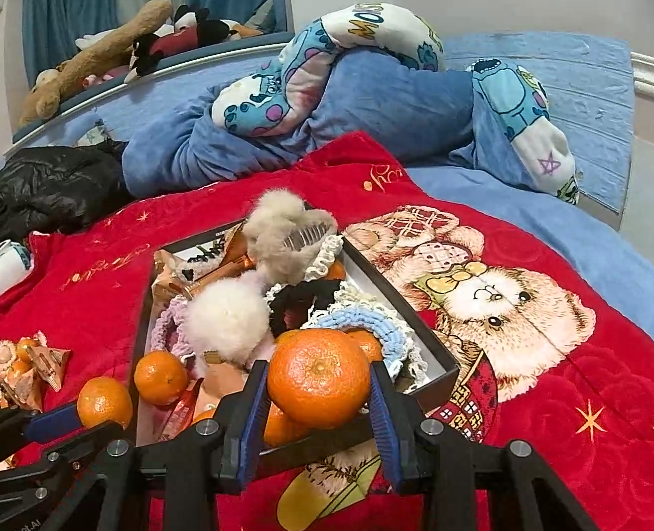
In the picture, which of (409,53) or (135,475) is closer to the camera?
(135,475)

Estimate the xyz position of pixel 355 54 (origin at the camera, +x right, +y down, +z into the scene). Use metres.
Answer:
(0.066, -0.476, 0.567)

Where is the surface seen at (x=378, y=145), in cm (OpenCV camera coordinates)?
(9.7, -22.5, 53.9)

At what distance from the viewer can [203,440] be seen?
67 mm

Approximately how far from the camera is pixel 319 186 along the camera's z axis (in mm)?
511

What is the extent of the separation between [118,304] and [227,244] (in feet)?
0.596

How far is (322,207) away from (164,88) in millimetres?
1092

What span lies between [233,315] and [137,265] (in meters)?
0.346

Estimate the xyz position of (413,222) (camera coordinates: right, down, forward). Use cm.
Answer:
(10.5, -5.3, 36.1)

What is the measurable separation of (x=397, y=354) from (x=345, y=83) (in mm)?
594

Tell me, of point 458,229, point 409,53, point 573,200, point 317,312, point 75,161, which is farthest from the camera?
point 75,161

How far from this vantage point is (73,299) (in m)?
0.360

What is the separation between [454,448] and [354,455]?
0.118 meters

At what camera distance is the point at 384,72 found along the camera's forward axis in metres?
0.535

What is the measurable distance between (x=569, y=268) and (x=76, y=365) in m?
0.544

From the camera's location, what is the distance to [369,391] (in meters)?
0.102

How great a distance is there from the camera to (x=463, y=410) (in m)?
0.168

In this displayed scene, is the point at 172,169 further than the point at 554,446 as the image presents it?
Yes

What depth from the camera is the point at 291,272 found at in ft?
0.800

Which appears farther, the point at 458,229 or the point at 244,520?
the point at 458,229

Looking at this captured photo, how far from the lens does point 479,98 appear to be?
0.525 metres

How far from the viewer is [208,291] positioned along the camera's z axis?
190 millimetres

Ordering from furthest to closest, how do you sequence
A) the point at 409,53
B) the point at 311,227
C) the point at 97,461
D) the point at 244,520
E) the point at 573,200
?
the point at 409,53 → the point at 573,200 → the point at 311,227 → the point at 244,520 → the point at 97,461
